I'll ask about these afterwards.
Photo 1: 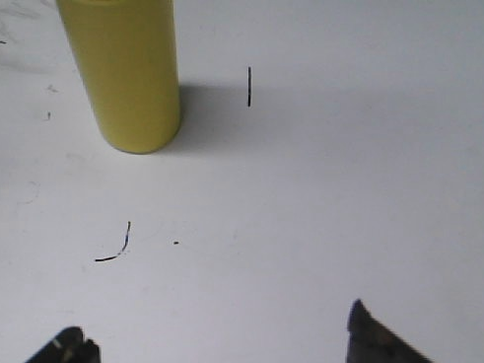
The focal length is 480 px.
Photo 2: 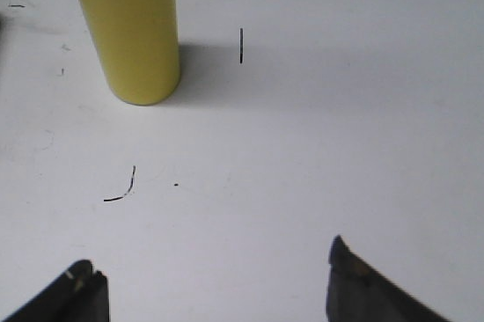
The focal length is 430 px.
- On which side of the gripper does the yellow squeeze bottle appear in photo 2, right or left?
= left
